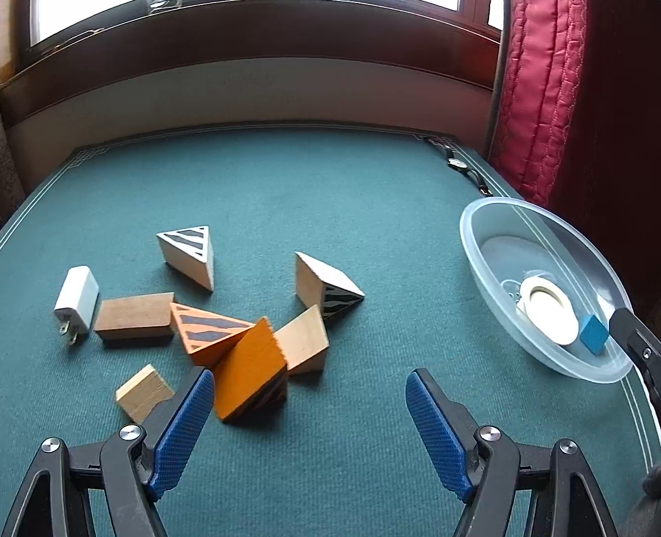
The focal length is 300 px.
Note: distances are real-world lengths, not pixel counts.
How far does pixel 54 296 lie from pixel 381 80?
0.574 meters

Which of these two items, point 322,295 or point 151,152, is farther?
point 151,152

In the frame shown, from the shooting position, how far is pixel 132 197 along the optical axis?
29.6 cm

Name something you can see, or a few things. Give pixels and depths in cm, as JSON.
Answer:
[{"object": "white charger", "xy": [76, 301], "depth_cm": 15.4}, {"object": "wristwatch", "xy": [458, 163], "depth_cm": 42.4}, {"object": "wooden blocks", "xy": [229, 345], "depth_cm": 15.3}]

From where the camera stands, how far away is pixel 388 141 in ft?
1.536

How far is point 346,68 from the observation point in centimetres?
44.9

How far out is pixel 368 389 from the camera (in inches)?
6.69

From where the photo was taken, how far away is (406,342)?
0.646 feet

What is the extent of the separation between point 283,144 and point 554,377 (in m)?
0.431

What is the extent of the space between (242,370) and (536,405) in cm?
20.2

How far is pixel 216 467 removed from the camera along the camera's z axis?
12.5cm

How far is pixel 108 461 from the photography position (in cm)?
4.9

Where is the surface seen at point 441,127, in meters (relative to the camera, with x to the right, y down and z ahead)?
(0.231, -0.291, 0.544)

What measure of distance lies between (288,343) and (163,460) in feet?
0.389

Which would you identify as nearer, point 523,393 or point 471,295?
point 523,393

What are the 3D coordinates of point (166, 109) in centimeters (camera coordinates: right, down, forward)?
(-29.0, -29.7, 43.6)

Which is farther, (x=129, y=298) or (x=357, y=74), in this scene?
(x=357, y=74)

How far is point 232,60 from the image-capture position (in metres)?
0.406
